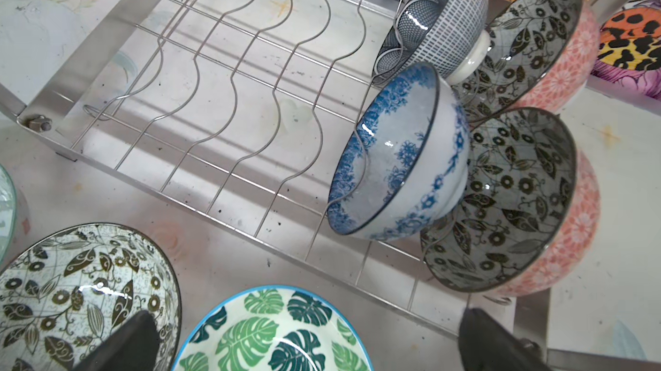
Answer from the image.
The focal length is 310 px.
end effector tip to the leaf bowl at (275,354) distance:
155 mm
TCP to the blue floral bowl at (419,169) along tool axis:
70 mm
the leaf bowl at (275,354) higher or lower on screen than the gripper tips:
lower
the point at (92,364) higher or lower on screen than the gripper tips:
lower
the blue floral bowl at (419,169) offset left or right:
right by 56 mm
